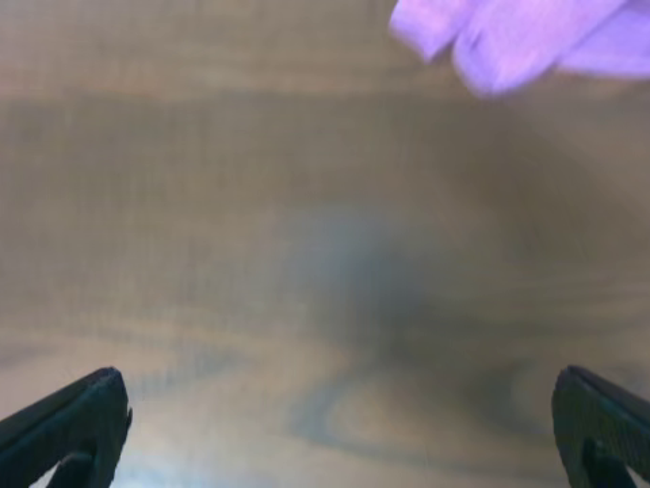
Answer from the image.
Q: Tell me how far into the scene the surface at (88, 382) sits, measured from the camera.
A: about 8.9 cm
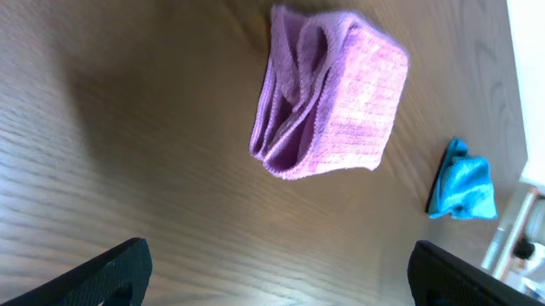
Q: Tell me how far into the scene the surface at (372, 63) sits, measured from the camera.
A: about 20.2 cm
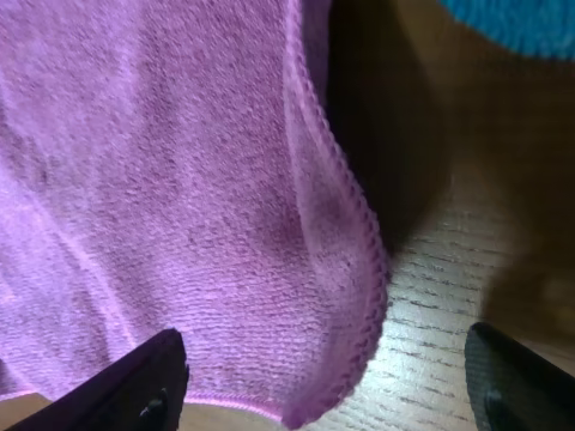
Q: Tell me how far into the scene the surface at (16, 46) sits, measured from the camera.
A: about 14.6 cm
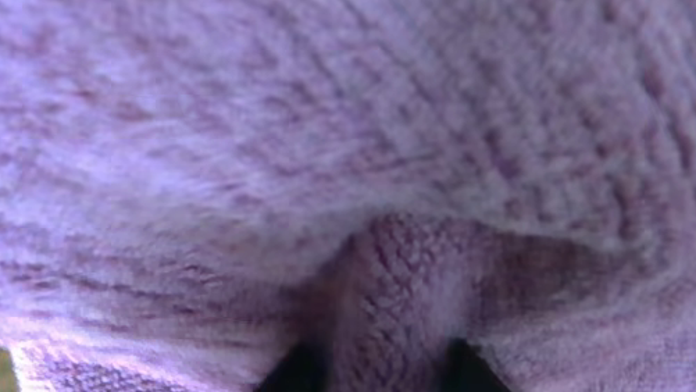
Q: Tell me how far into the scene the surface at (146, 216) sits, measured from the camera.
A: about 8.4 cm
